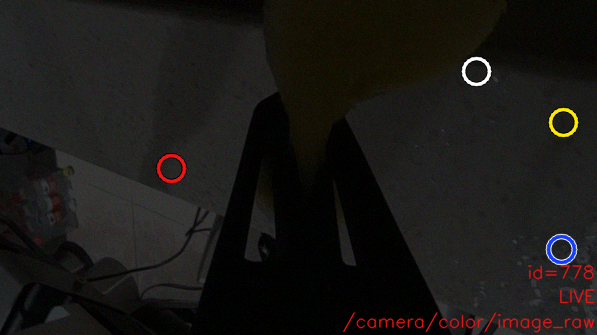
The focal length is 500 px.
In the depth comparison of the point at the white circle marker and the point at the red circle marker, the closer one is the point at the white circle marker.
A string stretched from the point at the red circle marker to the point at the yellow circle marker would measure 18.2 cm.
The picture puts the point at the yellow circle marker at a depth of 16.8 cm.
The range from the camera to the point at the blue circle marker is 18.4 cm.
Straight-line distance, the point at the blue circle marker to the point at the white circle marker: 6.8 cm.
